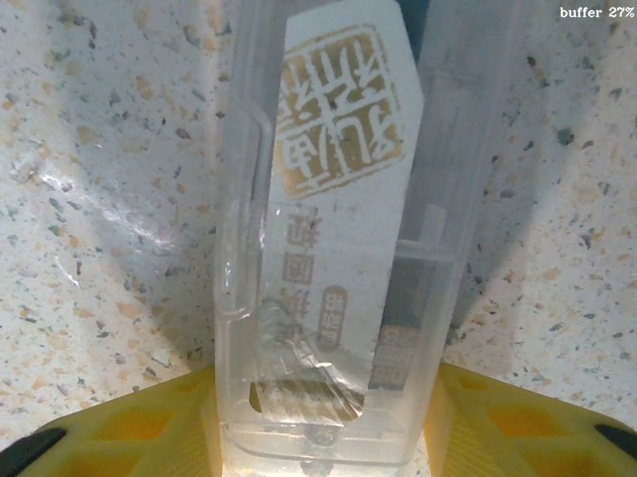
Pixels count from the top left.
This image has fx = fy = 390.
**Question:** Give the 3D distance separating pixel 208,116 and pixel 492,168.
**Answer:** My estimate is 0.059 m.

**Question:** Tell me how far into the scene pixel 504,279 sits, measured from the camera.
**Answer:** Roughly 0.089 m from the viewpoint.

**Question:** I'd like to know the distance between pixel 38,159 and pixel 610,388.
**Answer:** Looks like 0.144 m.

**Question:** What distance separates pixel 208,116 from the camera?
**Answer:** Approximately 0.077 m.

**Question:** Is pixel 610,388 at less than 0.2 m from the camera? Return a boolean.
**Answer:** true

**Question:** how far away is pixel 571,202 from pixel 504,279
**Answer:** Looks like 0.022 m.

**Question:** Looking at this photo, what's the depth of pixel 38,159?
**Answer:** That's 0.078 m.

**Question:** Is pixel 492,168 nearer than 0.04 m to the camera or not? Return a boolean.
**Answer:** false

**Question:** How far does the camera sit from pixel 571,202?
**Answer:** The depth is 0.085 m.

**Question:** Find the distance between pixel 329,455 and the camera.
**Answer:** 0.087 m.

